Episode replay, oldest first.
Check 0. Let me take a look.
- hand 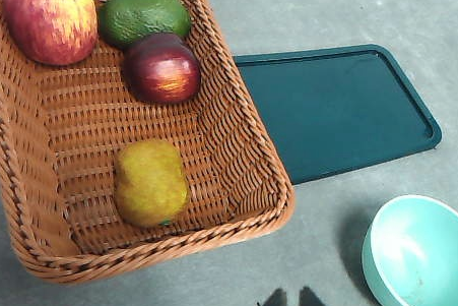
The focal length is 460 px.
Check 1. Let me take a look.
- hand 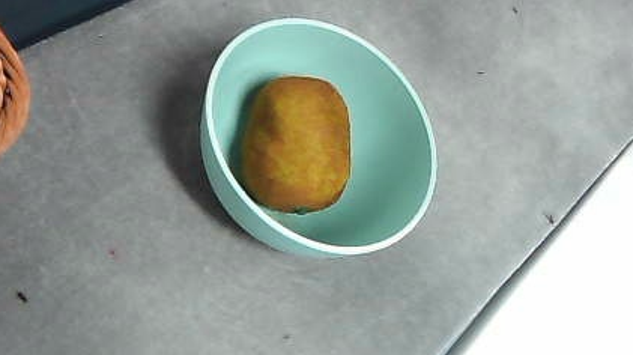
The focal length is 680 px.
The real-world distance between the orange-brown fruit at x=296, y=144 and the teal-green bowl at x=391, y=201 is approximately 5.8 cm.
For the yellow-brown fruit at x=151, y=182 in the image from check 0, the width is 5.1 cm.
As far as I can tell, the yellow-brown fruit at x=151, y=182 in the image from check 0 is 33.5 cm from the camera.
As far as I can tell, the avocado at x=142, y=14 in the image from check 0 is 41.2 cm from the camera.
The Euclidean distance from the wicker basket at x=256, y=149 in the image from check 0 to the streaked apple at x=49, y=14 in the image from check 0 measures 19.2 cm.
